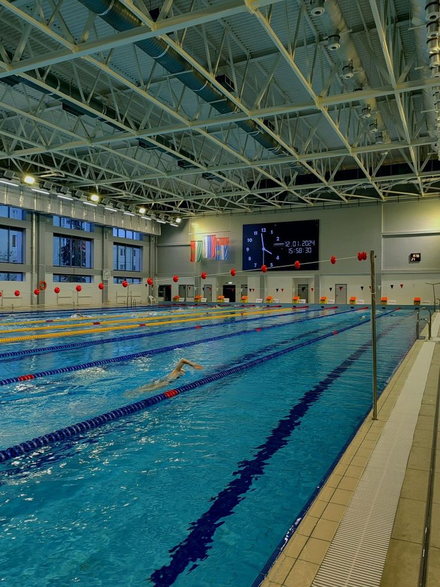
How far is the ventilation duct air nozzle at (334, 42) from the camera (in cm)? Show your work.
Edge pixels: (334, 33), (334, 51)
True span ≈ 33.4 cm
Span in the image = 51 - 33 = 18 px
Focal length ≈ 430 px
Depth = focal length · true span / span in the image = 430 · 33.4 / 18 = 797.9 cm
